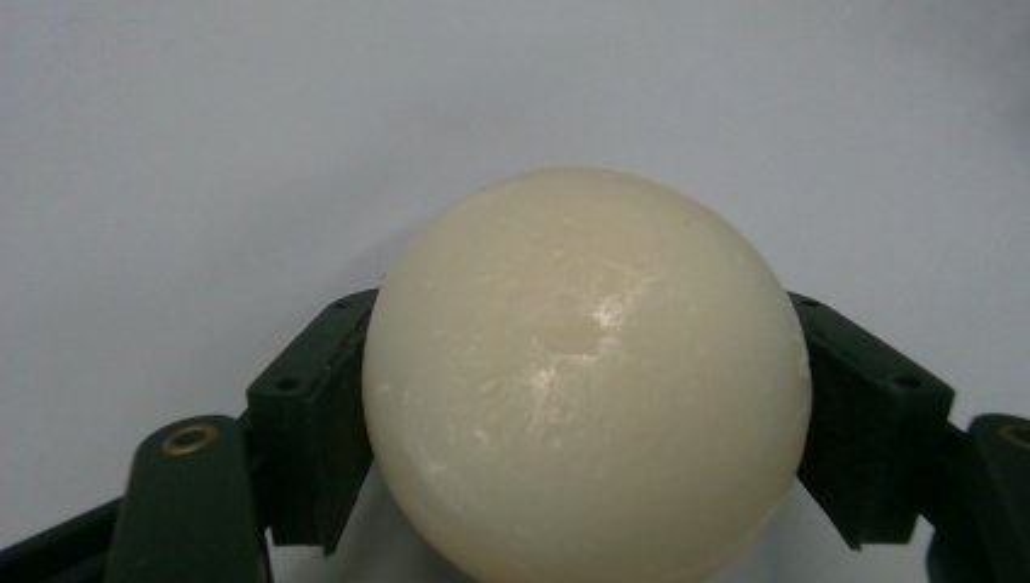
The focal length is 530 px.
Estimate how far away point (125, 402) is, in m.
0.103
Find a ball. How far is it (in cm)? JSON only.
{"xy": [589, 389], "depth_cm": 6.4}
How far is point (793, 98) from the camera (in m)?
0.142
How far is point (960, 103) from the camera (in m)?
0.143
